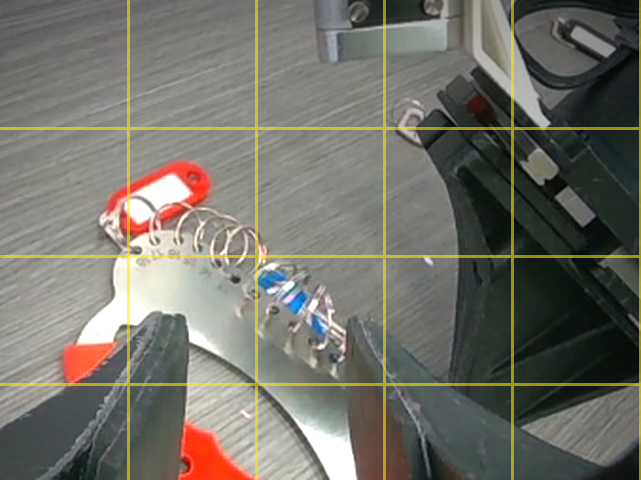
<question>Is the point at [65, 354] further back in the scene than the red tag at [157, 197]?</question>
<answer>no</answer>
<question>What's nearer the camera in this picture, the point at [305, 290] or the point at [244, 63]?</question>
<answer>the point at [305, 290]</answer>
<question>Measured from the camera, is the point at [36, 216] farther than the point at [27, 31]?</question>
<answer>no</answer>
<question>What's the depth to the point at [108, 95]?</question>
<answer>34cm</answer>
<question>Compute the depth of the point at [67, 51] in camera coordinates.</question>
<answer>35cm</answer>
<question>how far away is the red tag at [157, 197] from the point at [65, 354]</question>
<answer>8cm</answer>
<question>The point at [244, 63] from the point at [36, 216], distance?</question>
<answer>14cm</answer>
